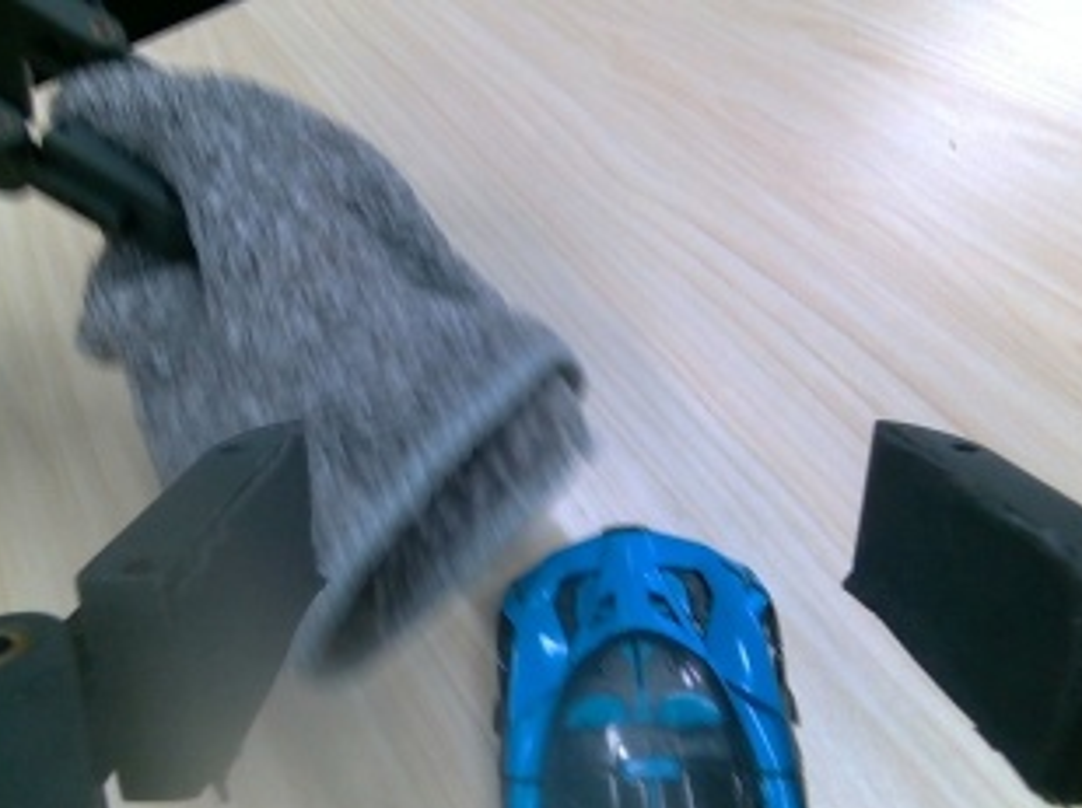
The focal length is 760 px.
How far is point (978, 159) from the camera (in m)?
0.275
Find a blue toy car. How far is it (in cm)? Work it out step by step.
Position in the image: (646, 718)
Opposite edges: (502, 683), (786, 683)
Apparent size = 786 − 502 = 284 px
Actual size ≈ 6.2 cm
Distance = focal length × actual size / apparent size = 760 × 6.2 / 284 = 16.6 cm
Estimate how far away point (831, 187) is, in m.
0.278
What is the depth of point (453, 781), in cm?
18.7
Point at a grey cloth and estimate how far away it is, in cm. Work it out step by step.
Position in the image: (330, 323)
Opposite edges: (140, 425), (425, 210)
Apparent size = √((425 − 140)² + (425 − 210)²) = 357 px
Actual size ≈ 8.4 cm
Distance = focal length × actual size / apparent size = 760 × 8.4 / 357 = 17.9 cm
